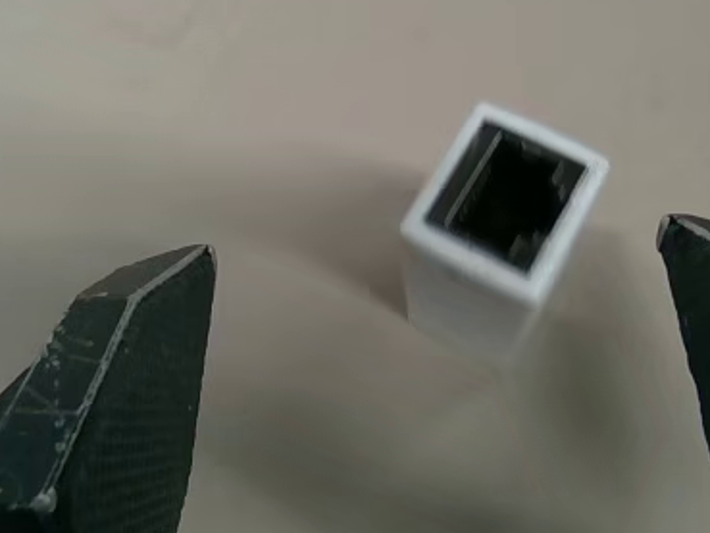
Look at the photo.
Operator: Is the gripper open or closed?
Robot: The gripper is open.
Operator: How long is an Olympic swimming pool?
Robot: An Olympic swimming pool is 50 metres long.
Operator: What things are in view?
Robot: A white hollow block, two dark gripper fingers, a beige surface
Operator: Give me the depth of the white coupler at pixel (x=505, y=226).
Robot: Approximately 10.0 centimetres.
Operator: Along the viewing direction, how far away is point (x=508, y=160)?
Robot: Its depth is about 9.7 centimetres.
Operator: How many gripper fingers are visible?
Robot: Two gripper fingers are visible.
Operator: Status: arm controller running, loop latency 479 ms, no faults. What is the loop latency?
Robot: The loop latency is 479 ms.
